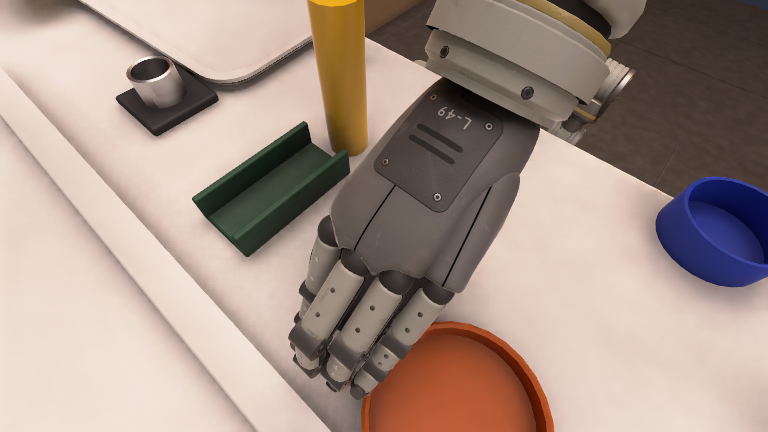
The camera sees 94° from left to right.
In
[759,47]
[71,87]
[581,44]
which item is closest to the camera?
[581,44]

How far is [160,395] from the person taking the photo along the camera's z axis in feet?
0.679

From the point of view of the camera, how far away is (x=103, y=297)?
9.38 inches

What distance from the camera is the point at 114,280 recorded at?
0.245 metres

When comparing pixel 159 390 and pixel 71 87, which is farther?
pixel 71 87

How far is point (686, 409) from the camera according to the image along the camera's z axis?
0.213 m

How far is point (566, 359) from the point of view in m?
0.228

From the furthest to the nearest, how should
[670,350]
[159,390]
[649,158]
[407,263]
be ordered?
[649,158], [670,350], [159,390], [407,263]

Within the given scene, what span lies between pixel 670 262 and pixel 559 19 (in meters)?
0.249

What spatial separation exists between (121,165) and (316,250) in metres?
0.261

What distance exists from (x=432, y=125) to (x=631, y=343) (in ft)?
0.697

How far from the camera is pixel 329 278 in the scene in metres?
0.144

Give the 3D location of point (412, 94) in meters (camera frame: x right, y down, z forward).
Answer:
(0.029, -0.125, 0.367)

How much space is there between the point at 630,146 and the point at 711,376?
145.6 cm

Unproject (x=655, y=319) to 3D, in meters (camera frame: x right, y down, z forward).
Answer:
(0.185, 0.070, 0.243)

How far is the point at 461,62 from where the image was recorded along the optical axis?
0.113 metres

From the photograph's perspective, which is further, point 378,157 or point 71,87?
point 71,87

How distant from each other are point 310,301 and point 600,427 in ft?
0.608

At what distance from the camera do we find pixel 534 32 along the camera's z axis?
0.329 ft

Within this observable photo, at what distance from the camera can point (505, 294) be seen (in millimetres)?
251

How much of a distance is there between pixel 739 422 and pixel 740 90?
2.080 metres

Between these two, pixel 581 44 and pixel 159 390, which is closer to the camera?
pixel 581 44

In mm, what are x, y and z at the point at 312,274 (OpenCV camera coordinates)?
(-32, 26, 160)
